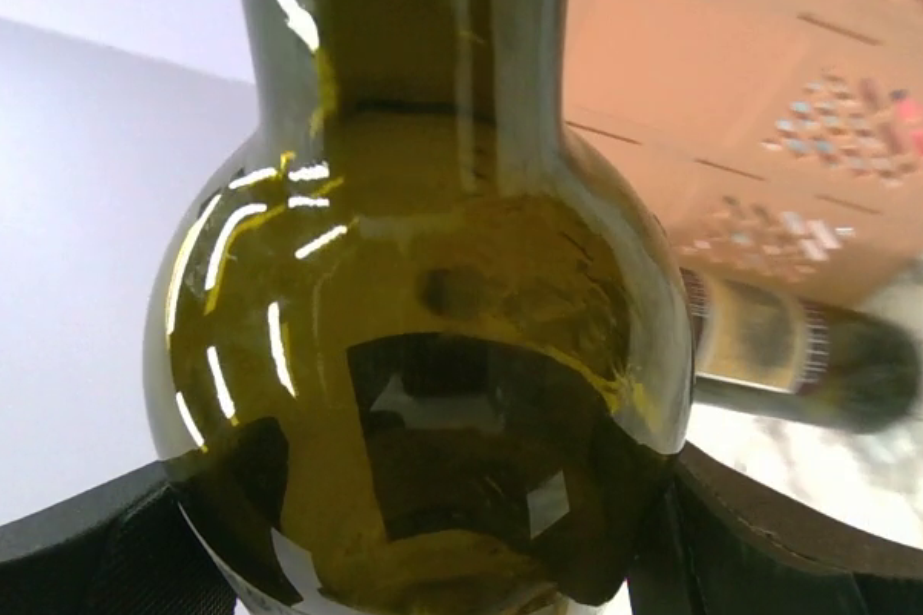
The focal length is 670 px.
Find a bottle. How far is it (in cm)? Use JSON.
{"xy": [801, 361], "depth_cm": 35.1}
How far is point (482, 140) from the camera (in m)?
0.072
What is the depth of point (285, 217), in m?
0.073
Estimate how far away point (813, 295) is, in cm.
42.4
